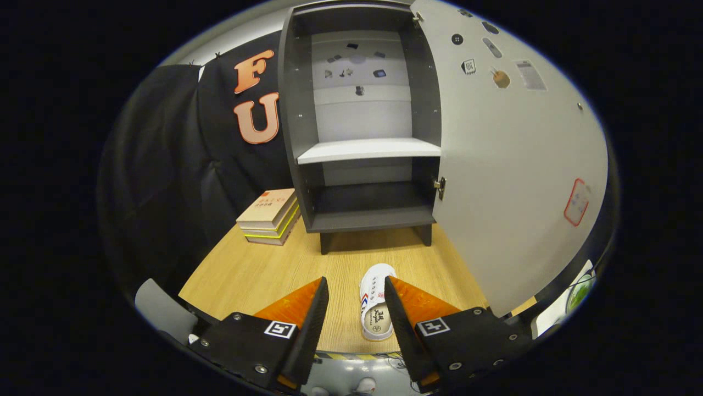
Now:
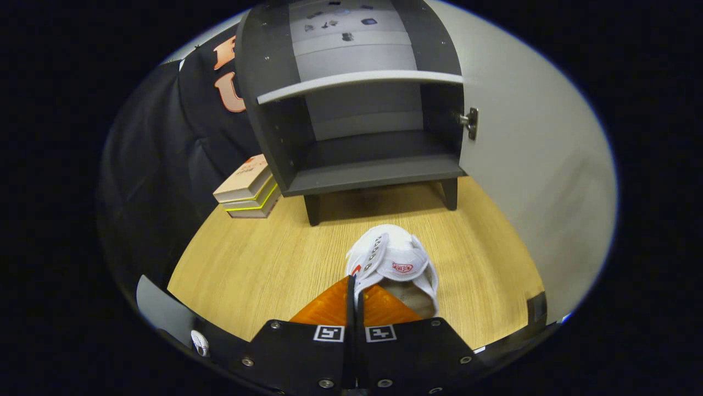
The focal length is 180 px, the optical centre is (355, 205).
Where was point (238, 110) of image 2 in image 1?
[254, 142]
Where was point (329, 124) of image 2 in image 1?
[337, 172]
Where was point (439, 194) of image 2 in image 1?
[418, 234]
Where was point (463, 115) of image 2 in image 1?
[437, 181]
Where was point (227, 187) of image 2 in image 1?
[249, 216]
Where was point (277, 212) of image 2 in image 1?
[291, 242]
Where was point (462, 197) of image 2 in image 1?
[435, 236]
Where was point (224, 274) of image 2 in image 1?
[247, 287]
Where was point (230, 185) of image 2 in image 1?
[252, 215]
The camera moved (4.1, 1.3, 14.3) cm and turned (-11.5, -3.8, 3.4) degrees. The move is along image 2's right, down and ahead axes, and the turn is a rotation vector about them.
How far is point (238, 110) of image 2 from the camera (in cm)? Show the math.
In image 1: (254, 142)
Lens distortion: too large to triangulate
Depth by eye: about 57.4 cm
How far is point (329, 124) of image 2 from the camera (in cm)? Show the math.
In image 1: (337, 172)
Lens distortion: too large to triangulate
Depth by eye: about 50.0 cm
